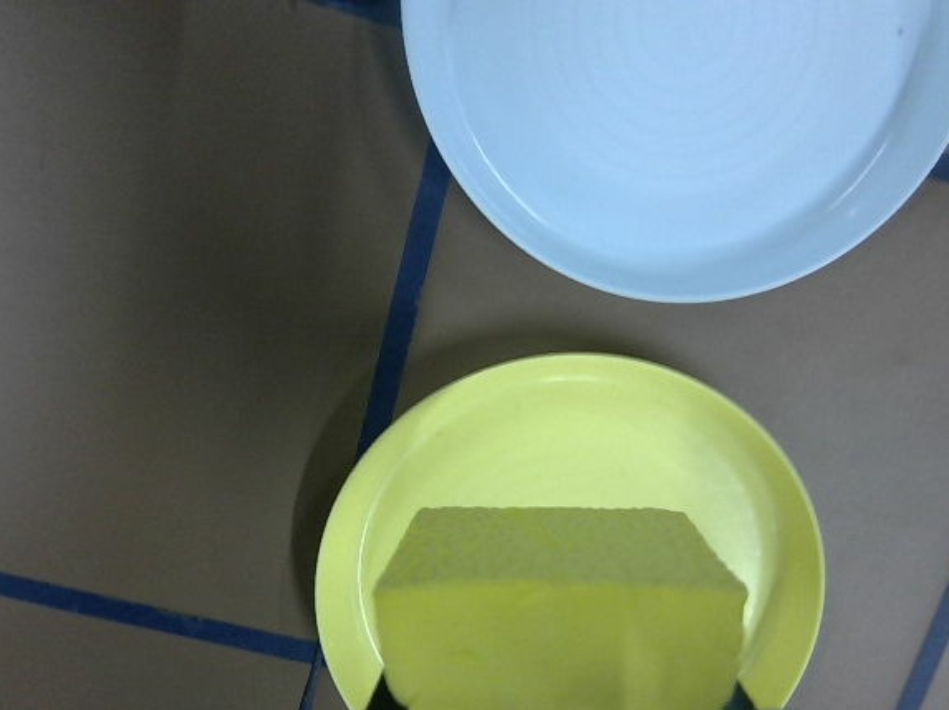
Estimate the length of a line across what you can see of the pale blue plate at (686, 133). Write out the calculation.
Actual span ≈ 17.6 cm
Edges: (439, 151), (943, 151)
Span in pixels = 943 − 439 = 504 px
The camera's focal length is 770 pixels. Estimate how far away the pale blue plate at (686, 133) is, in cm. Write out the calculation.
Distance = focal length × actual span ÷ span in pixels = 770 × 17.6 ÷ 504 = 26.9 cm
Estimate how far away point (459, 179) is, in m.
0.266
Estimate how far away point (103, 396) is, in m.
0.291
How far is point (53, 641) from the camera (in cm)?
31.3
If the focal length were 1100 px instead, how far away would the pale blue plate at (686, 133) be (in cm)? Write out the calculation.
Distance = focal length × actual span ÷ span in pixels = 1100 × 17.6 ÷ 504 = 38.4 cm
